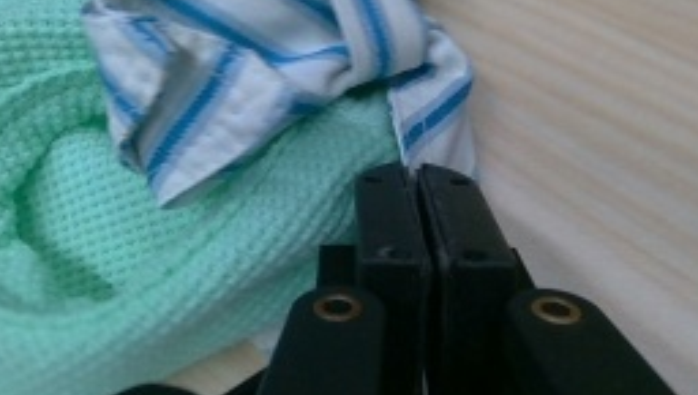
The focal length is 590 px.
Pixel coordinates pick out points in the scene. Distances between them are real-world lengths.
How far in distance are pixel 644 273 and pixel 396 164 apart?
0.06 meters

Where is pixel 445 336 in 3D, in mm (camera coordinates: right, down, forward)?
(12, 17, 73)

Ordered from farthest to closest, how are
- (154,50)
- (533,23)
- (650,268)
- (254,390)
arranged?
(533,23) > (650,268) > (154,50) > (254,390)

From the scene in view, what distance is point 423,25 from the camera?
10.5 cm

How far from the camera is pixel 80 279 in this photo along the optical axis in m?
0.10

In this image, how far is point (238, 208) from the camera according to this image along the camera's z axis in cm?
9.5

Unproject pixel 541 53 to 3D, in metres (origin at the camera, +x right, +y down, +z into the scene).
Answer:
(0.046, -0.035, 0.141)

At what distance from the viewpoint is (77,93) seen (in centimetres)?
11.3

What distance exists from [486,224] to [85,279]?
6.5 centimetres

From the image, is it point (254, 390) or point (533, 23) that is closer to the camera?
point (254, 390)

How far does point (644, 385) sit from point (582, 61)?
10.1 centimetres

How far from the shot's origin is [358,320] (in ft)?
0.22

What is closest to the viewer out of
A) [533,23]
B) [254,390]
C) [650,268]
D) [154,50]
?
[254,390]

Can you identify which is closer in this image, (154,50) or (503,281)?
(503,281)

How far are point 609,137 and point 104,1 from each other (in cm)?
10.6

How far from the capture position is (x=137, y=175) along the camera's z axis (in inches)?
4.01

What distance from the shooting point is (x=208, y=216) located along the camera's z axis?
96 millimetres

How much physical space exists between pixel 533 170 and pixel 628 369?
0.08 m

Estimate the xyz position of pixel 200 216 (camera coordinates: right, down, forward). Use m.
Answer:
(-0.024, 0.003, 0.097)

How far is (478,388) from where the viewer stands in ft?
0.24

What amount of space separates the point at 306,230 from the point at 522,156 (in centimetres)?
6.0

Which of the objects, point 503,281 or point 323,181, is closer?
point 503,281

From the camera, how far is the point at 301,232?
94 millimetres
